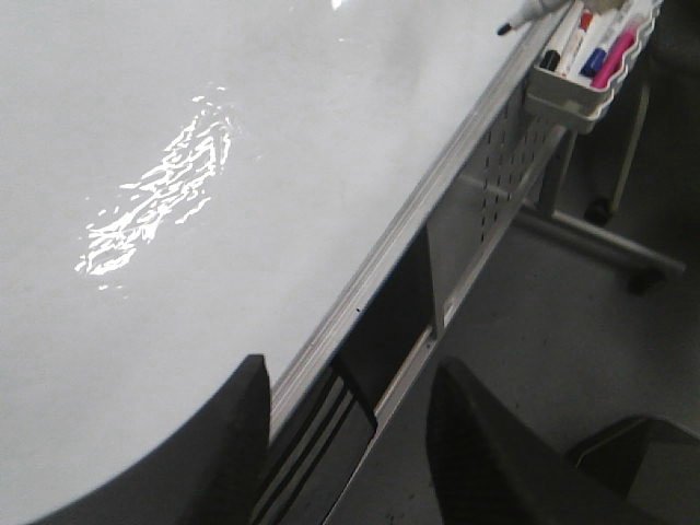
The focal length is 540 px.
the point at x=38, y=159 depth (inches): 10
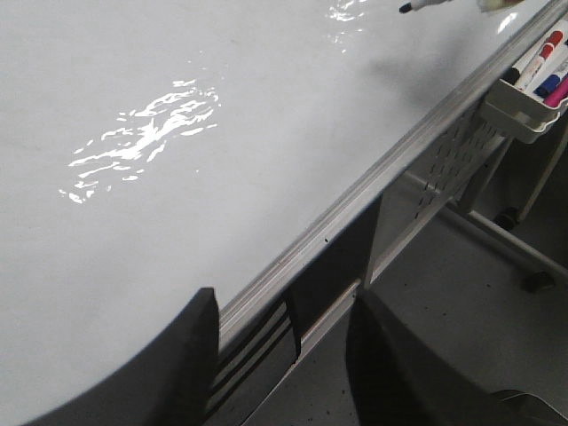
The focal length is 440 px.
the small white tray seen at x=524, y=110 depth (inches): 22
